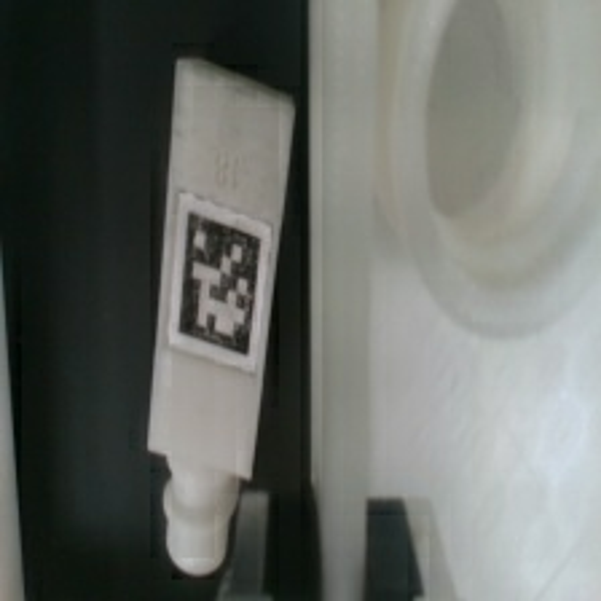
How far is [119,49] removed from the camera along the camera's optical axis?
0.136m

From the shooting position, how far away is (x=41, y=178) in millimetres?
141

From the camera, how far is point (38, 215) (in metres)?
0.143

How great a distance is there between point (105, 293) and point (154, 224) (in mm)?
23

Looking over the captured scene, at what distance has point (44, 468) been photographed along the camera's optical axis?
158mm

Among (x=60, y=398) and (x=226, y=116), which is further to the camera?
(x=60, y=398)

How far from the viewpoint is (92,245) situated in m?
0.146

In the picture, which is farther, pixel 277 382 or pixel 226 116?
pixel 277 382

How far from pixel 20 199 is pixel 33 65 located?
26 mm

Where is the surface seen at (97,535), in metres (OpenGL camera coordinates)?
(-0.079, -0.052, -0.163)

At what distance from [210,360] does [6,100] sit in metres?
0.083

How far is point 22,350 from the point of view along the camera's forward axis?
15.1 cm

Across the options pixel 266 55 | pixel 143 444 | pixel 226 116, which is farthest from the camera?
pixel 143 444

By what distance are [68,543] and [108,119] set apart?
93 millimetres

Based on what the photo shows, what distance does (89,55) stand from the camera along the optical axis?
0.136 meters

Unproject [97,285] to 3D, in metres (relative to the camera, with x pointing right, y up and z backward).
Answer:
(-0.072, 0.002, -0.148)

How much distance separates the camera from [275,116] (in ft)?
0.382

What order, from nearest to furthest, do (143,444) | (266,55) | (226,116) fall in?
(226,116) < (266,55) < (143,444)

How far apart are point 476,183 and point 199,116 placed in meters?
0.081

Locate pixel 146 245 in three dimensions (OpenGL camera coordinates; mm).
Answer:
(-55, 10, -146)

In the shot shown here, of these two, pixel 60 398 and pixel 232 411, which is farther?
pixel 60 398

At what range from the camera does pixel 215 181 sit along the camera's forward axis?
11.8 centimetres
